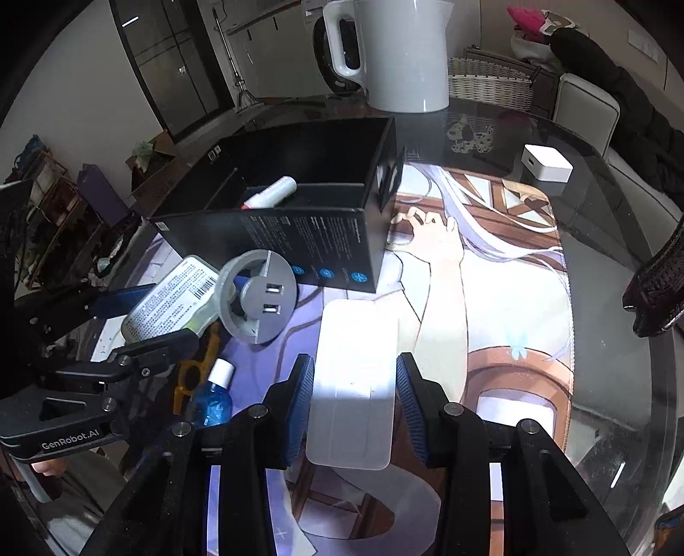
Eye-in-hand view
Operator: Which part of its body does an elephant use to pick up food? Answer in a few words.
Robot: Its trunk
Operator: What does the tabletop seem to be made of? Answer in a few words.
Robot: Dark, shiny glass
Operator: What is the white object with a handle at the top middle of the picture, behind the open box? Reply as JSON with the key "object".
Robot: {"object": "pitcher"}
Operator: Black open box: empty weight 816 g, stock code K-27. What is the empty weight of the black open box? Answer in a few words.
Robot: 816 g
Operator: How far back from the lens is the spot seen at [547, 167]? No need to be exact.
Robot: 206 millimetres
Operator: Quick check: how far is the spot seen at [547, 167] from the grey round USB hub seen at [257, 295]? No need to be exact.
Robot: 314 millimetres
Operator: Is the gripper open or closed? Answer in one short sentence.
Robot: The gripper is open, with a gap between its two fingers.
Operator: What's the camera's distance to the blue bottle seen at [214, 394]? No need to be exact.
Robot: 145 millimetres
